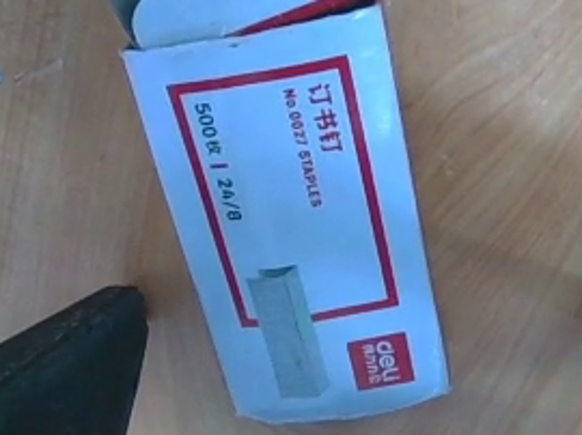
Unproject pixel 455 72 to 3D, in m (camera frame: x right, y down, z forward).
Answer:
(0.026, -0.023, 0.132)

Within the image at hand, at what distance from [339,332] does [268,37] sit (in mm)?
50

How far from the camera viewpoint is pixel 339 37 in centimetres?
11.7

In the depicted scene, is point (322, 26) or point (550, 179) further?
point (550, 179)

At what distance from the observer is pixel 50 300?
158 mm

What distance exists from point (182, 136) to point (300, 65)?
21 millimetres

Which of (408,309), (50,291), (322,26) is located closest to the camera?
(322,26)

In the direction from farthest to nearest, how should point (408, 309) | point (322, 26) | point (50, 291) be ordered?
point (50, 291)
point (408, 309)
point (322, 26)

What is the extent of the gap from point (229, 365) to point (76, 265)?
0.033 meters

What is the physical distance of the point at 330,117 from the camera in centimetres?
12.2

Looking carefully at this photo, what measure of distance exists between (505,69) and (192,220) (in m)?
0.055

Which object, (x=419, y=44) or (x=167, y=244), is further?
(x=167, y=244)

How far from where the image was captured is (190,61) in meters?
0.121

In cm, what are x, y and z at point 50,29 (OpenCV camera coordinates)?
(-3.7, -2.9, 13.5)

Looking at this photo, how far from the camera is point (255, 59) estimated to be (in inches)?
4.68

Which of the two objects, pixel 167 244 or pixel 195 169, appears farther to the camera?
pixel 167 244

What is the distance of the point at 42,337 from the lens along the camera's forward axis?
0.120 m

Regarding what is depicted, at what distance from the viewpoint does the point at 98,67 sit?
0.450ft

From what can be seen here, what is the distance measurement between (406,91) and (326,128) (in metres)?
0.019

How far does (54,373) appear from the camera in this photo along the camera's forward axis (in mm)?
114

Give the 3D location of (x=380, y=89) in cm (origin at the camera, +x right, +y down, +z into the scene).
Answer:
(1.3, -1.8, 12.0)

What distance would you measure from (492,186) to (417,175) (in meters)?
0.013

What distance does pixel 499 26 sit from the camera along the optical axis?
0.419ft
